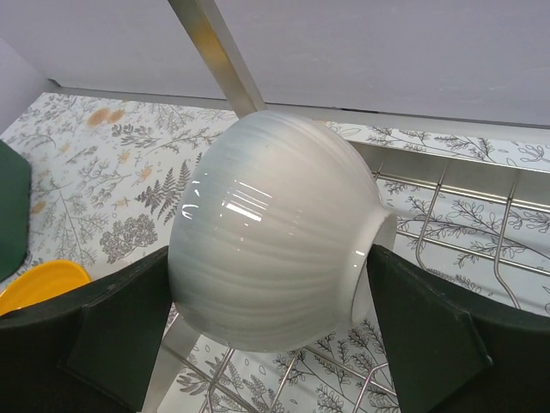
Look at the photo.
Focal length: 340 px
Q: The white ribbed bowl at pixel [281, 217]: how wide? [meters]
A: 0.072
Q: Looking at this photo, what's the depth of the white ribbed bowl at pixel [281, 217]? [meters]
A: 0.118
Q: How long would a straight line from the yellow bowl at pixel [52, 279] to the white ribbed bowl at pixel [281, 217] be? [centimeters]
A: 27.1
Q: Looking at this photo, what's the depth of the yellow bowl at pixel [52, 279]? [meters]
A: 0.294
